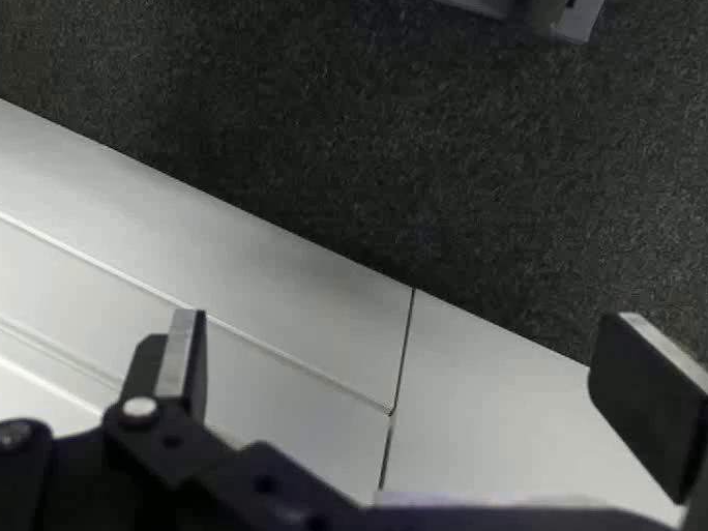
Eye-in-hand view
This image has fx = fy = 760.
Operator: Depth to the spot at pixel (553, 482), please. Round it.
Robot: 0.7 meters
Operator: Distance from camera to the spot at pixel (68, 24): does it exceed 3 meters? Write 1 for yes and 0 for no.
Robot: 0
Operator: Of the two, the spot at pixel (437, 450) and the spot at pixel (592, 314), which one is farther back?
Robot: the spot at pixel (592, 314)
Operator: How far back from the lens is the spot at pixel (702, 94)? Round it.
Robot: 1.3 meters
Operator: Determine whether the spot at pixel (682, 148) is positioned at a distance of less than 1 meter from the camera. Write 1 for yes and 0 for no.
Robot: 0
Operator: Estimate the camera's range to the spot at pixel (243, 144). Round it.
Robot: 1.4 meters
